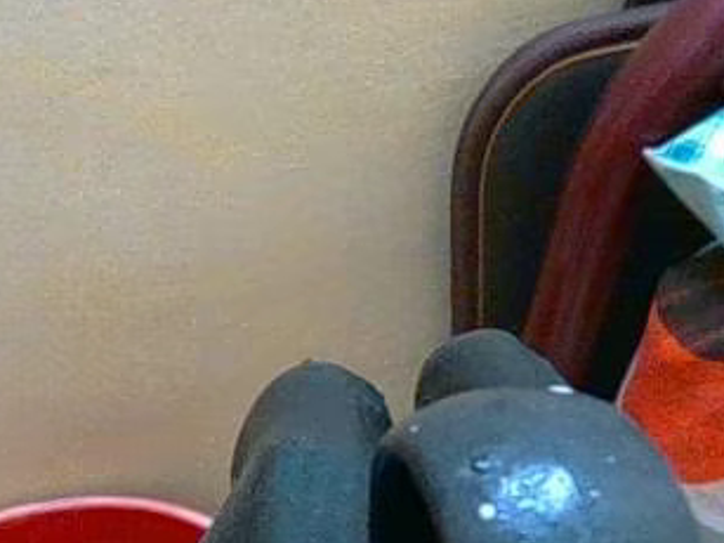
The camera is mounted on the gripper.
the point at 331,135 to the point at 121,164 straight line (mm) = 126
the point at 307,107 to the point at 564,192 straight line (mm) = 159
the point at 295,220 to the point at 666,501 straight line (mm) = 547
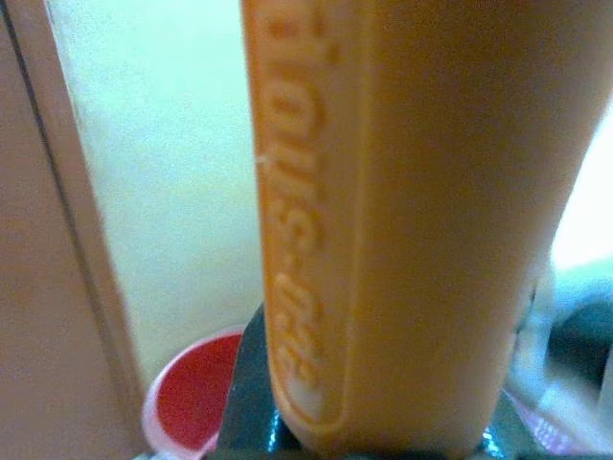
the point at 329,54 to the point at 124,224 straight line (mm) = 614
the point at 306,345 to the point at 130,147 straight line (mm) = 567
the point at 153,210 to the point at 462,244 straight line (mm) = 621
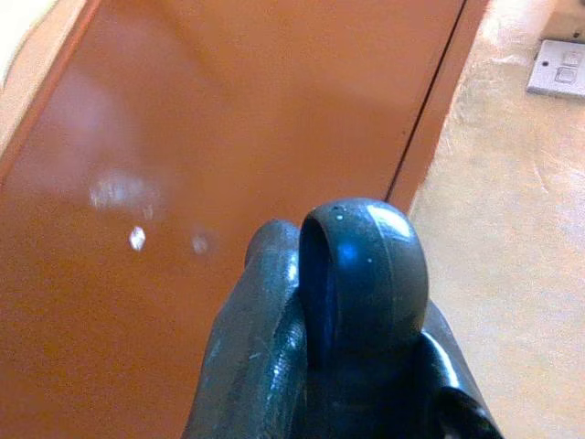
the point at 478,102 to the point at 401,372 straight line (mm) = 619
the point at 376,397 to the point at 395,299 straight line (mm) = 17
the point at 558,203 to the point at 430,307 straight line (mm) = 560
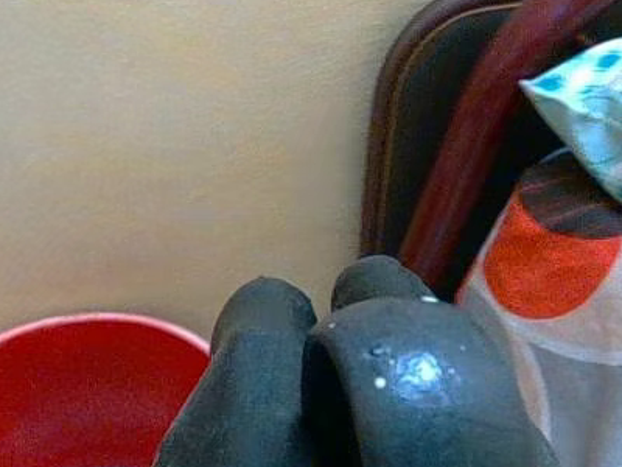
the point at 370,63 to the point at 314,7 straight line (mm) = 73
the point at 72,75 to the point at 195,59 straight line (mm) = 97
the point at 16,335 to the point at 537,94 straight line (mm) = 505
